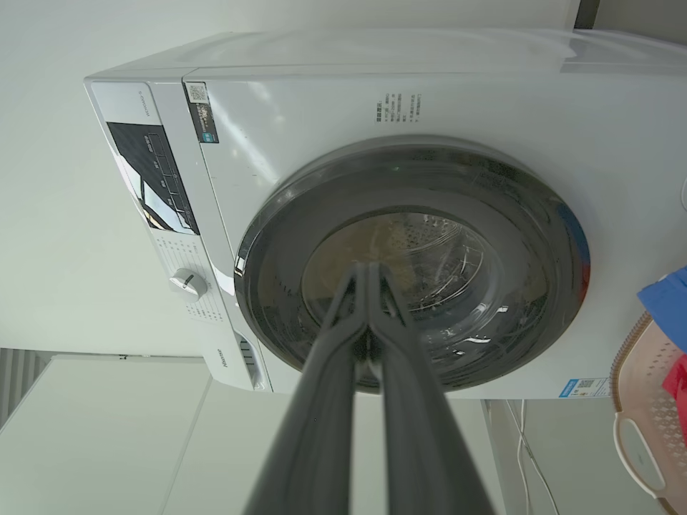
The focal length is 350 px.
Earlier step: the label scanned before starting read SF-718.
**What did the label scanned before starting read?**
It read SF-718.

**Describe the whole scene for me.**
A white front-loading washing machine with a large round dark door appears turned on its side in the view, with its control panel and knob at the left. A gray gripper reaches in from the bottom of the picture. A pink basket with blue and red items is at the right edge, and pale walls and panels surround the machine.

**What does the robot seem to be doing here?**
It seems to be doing a laundry task at a front-loading washing machine.

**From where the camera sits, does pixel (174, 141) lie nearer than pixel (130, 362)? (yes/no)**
yes

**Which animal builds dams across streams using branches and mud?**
Beavers build dams across streams using branches and mud.

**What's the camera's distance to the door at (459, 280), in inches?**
approx. 22.1 inches

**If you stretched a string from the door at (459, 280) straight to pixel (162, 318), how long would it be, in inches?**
approx. 53.8 inches

